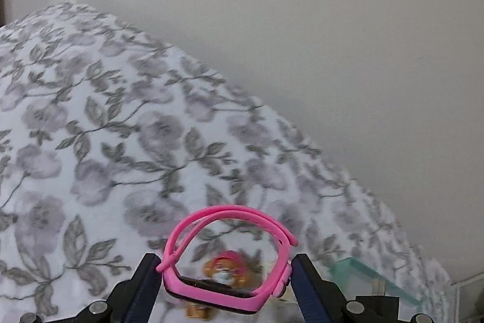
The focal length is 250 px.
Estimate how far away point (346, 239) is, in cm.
35.7
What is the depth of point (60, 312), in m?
0.184
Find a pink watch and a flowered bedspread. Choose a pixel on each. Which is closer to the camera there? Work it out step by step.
Pink watch: at (205, 292), depth ≈ 10.4 cm
Flowered bedspread: at (53, 153), depth ≈ 25.1 cm
Comparison: 10.4 < 25.1
Closer: pink watch
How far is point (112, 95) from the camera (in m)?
0.323
